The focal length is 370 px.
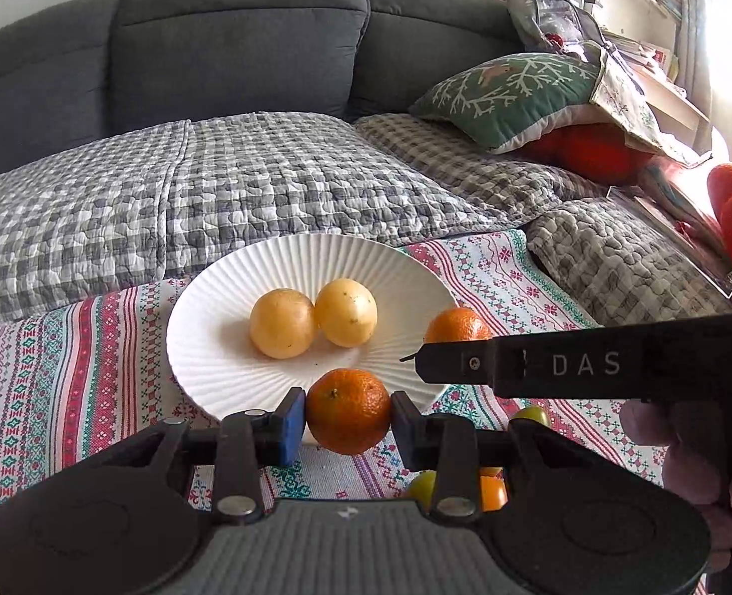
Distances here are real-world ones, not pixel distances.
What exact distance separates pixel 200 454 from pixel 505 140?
55.2cm

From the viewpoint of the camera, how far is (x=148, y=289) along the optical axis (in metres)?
0.306

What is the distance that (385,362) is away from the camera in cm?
26.8

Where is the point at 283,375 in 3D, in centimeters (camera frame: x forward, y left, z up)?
(25.8, 5.9, -5.6)

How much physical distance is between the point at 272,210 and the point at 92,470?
0.339 m

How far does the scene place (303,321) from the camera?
254 millimetres

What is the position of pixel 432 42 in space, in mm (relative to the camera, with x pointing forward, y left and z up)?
(773, -175, 644)

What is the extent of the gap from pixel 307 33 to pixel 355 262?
65.7 cm

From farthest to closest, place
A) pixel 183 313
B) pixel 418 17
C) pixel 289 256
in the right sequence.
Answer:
pixel 418 17, pixel 289 256, pixel 183 313

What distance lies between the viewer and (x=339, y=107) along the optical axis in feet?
2.591

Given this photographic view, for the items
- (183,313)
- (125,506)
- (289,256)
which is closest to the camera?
(125,506)

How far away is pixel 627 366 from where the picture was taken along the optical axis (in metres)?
0.072

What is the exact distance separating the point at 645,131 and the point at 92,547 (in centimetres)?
74.6

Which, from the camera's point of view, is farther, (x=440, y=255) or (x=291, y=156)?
(x=291, y=156)

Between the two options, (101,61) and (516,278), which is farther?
(101,61)

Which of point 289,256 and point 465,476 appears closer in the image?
point 465,476

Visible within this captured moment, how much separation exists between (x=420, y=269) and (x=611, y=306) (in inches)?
8.92

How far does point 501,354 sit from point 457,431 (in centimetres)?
2.5

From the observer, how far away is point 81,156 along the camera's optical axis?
51.0 centimetres

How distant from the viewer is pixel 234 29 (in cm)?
61.7

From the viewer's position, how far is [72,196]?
340 mm

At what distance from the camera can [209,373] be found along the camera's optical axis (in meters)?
0.226

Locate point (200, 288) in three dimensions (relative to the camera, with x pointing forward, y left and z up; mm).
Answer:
(278, 132, 8)
